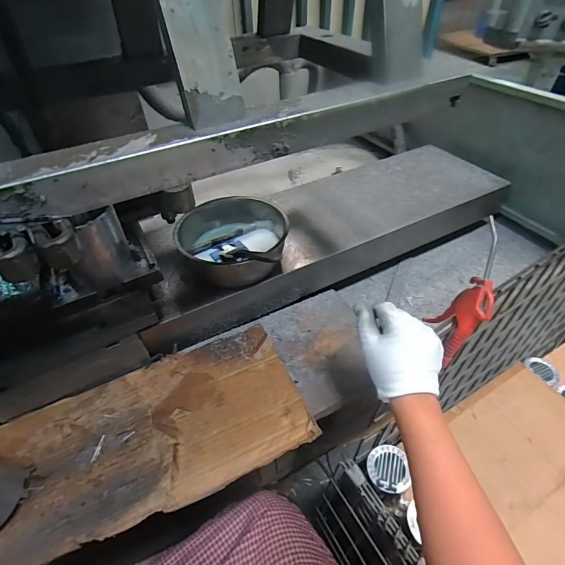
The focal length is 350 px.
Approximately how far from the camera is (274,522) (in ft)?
1.819

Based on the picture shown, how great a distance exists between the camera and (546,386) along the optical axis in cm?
87.9

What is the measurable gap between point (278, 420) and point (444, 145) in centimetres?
86.6

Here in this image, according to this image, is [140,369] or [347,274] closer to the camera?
[140,369]

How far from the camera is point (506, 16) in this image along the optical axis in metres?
0.700

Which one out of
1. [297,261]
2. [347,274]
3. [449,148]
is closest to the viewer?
[297,261]

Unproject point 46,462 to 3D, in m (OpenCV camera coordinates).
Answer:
(-0.309, 0.236, 0.464)

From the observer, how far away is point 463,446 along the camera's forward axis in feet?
2.699

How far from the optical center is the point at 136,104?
73.9cm

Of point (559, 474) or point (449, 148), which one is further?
point (449, 148)

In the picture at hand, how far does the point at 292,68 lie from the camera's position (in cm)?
104.1

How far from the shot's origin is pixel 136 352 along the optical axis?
0.540 m

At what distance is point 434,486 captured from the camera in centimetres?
34.5

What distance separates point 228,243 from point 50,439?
387 mm

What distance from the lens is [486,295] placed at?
17.37 inches

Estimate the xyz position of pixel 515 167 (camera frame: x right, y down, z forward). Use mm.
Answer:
(540, -267, 820)

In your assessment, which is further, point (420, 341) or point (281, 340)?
point (281, 340)

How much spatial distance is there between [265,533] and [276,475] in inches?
19.63

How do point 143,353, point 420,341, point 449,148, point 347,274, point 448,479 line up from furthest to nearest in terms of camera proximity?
point 449,148
point 347,274
point 143,353
point 420,341
point 448,479

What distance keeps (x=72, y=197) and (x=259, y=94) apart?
0.962 metres

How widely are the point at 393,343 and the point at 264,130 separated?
0.884 ft

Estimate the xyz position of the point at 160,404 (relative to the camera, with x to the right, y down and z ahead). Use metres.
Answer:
(-0.174, 0.174, 0.505)

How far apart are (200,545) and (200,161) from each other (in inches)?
22.83
